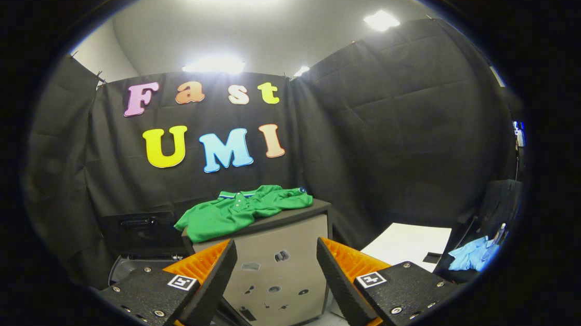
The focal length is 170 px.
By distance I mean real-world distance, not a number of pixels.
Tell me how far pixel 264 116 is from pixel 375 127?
2.757 feet

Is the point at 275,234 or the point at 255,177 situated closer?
the point at 275,234

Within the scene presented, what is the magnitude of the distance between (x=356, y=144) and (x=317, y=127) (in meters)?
0.362

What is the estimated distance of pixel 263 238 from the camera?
0.376 meters

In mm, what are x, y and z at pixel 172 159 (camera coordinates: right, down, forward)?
(-773, -39, 935)

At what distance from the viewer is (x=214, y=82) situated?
1.154 m

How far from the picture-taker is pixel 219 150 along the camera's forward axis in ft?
3.595

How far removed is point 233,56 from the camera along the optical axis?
188.9 cm

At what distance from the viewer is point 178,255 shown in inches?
19.05

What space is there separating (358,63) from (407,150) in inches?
28.91

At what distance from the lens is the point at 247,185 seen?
1.136 meters

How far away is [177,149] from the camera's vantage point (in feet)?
3.152

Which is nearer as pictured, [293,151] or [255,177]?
[255,177]

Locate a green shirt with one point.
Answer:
(243, 209)

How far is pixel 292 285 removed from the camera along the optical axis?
1.362ft

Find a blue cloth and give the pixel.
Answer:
[472, 254]

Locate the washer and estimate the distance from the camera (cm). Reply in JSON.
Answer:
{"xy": [279, 267], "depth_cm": 39.2}

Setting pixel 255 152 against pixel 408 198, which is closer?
pixel 408 198

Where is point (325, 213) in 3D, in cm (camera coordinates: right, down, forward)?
(9.9, 15.9, 45.1)

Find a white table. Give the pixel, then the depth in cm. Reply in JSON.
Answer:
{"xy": [407, 243], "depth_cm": 59.1}

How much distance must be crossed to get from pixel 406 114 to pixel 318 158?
2.332 ft
